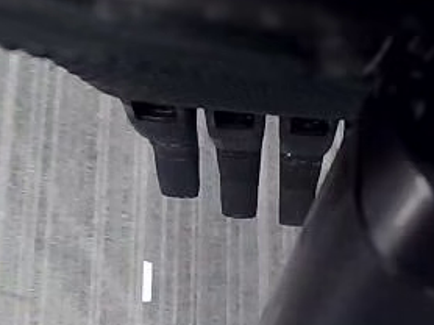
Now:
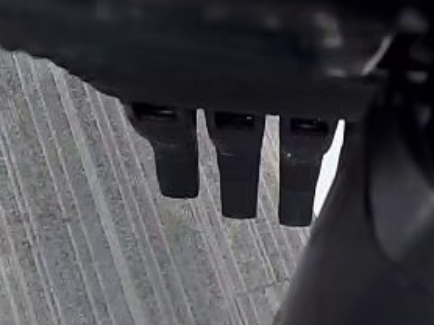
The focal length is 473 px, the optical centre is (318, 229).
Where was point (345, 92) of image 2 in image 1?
on the gripper
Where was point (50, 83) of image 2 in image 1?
hidden
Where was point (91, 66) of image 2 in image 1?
on the gripper
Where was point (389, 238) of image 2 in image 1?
on the gripper
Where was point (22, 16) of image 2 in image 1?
on the gripper
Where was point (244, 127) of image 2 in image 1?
on the gripper
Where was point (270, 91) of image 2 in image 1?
on the gripper
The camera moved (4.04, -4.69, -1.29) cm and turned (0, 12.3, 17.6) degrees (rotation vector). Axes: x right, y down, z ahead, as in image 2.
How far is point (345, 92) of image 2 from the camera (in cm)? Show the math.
In image 1: it moves with the camera, so can't triangulate
Estimated depth ≈ 6.3 cm
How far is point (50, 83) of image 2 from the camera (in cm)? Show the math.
In image 1: hidden, so can't triangulate
Estimated depth ≈ 67.7 cm
